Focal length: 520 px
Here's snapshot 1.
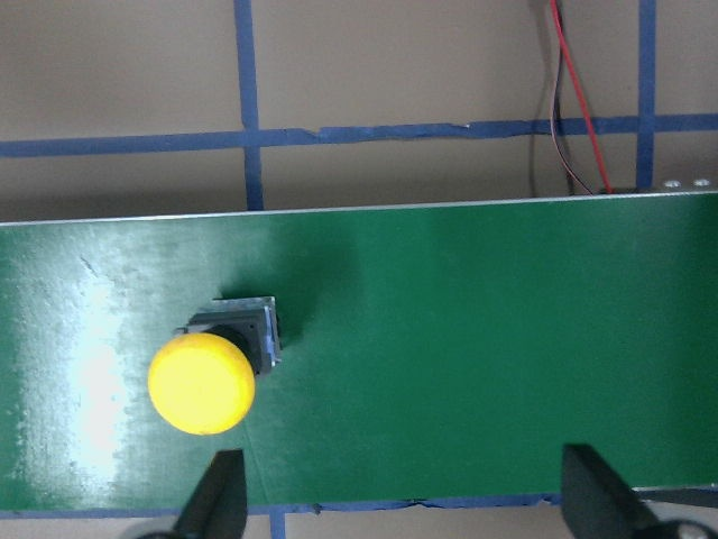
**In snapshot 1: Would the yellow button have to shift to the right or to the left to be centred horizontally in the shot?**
Right.

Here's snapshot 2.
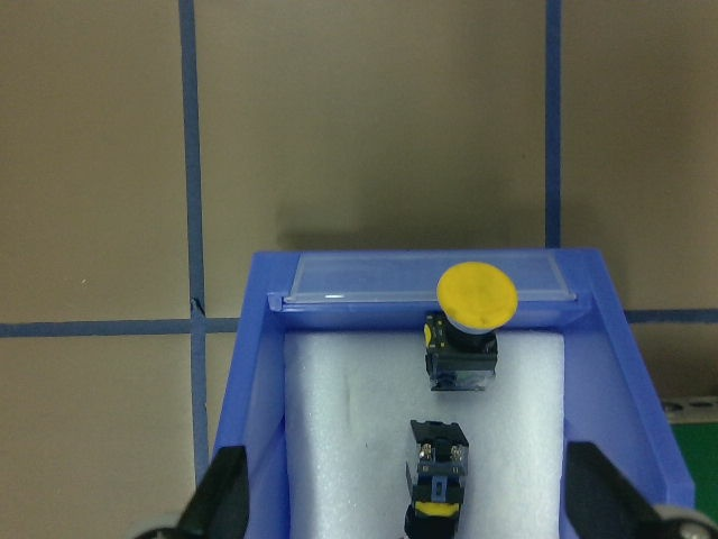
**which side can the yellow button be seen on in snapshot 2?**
Right.

